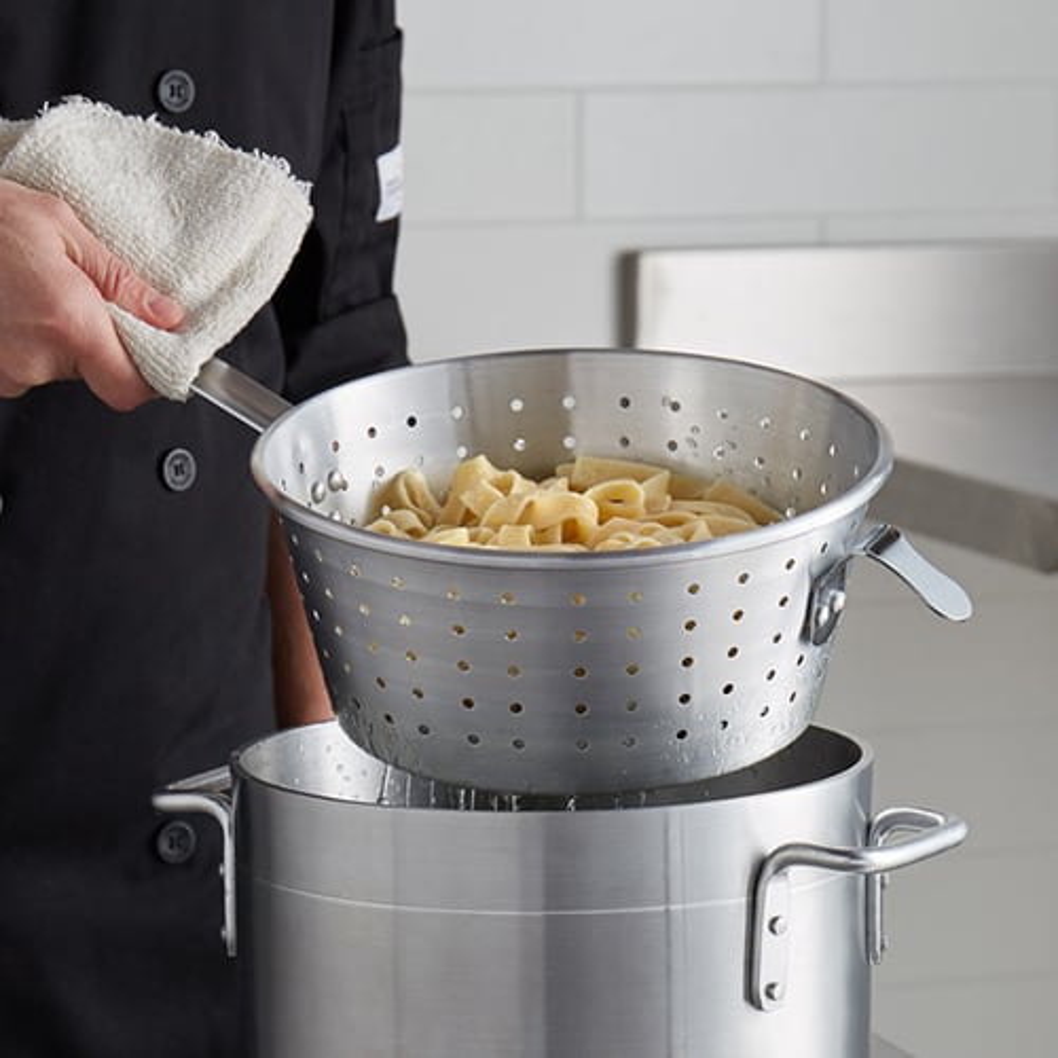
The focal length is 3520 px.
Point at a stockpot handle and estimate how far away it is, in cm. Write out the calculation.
Pixel: (841, 862)
Endpoints: (750, 953), (944, 813)
Size in pixels = √((944 - 750)² + (953 - 813)²) = 239 px
True size ≈ 10.1 cm
Distance from the camera = focal length × true size / size in pixels = 3520 × 10.1 / 239 = 148.8 cm
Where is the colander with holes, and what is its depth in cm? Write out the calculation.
Pixel: (580, 616)
Endpoints: (295, 566), (961, 591)
Size in pixels = √((961 - 295)² + (591 - 566)²) = 666 px
True size ≈ 28.4 cm
Distance from the camera = focal length × true size / size in pixels = 3520 × 28.4 / 666 = 150.1 cm
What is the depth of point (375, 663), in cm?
150.6
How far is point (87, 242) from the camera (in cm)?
160.6
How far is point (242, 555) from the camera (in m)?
2.17
